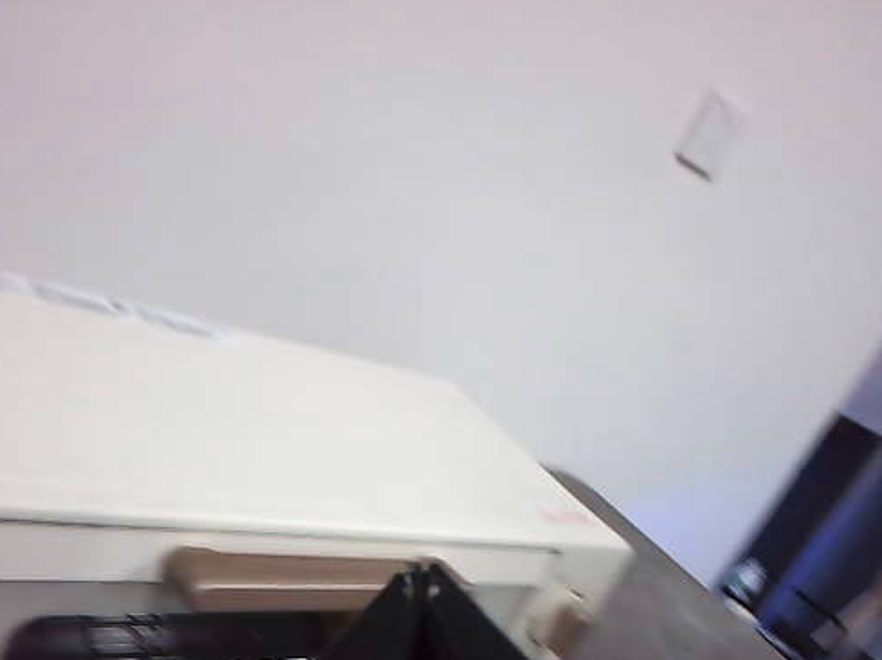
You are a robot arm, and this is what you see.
Operator: What's the distance from the claw tips to the oven at (193, 428)? Give it in centimeters. Answer in JSON.
Robot: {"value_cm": 24}
